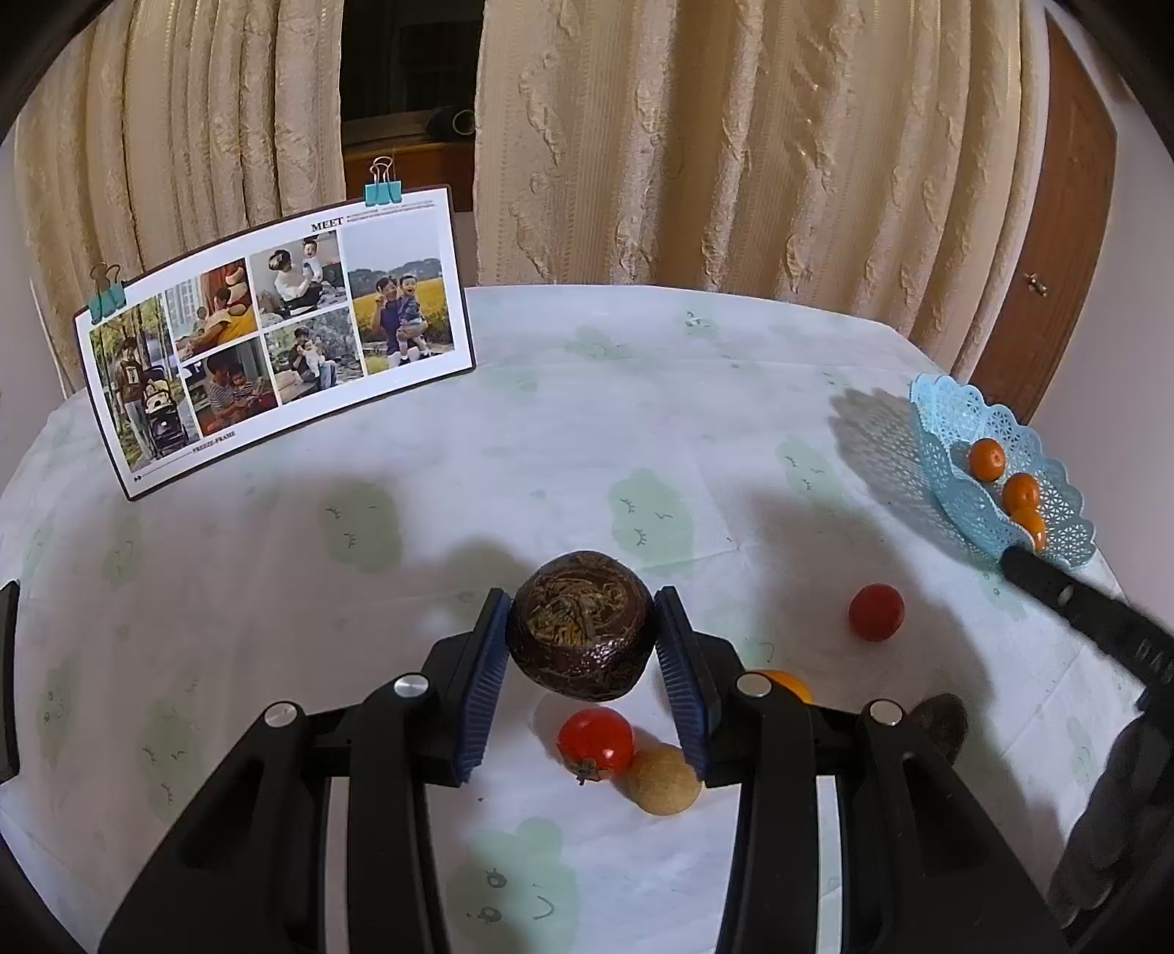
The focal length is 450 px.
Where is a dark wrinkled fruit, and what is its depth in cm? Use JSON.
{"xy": [580, 627], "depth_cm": 10.3}
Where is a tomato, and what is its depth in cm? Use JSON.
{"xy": [596, 743], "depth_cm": 13.2}
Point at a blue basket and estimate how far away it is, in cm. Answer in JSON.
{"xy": [952, 415], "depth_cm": 30.5}
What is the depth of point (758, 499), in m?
0.251
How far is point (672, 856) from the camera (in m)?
0.118
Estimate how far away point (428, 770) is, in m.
0.062
